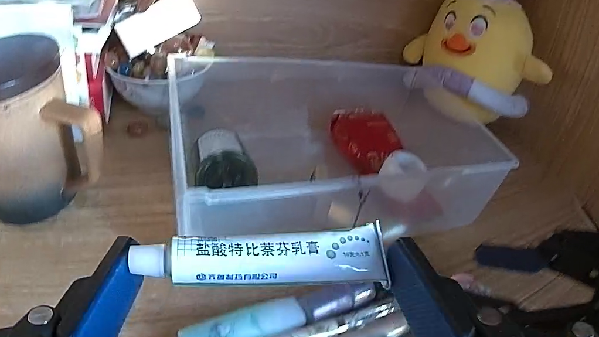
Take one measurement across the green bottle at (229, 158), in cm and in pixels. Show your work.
Real size ≈ 3.2 cm
Endpoints: (198, 158), (249, 158)
Size in the image = 249 - 198 = 51 px
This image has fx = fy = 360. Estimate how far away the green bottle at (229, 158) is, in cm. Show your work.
Depth = focal length * real size / size in the image = 360 * 3.2 / 51 = 22.6 cm
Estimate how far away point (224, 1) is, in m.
0.38
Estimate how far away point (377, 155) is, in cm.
31.5
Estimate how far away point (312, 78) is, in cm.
32.6
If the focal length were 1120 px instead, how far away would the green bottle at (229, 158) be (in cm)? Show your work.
Depth = focal length * real size / size in the image = 1120 * 3.2 / 51 = 70.3 cm
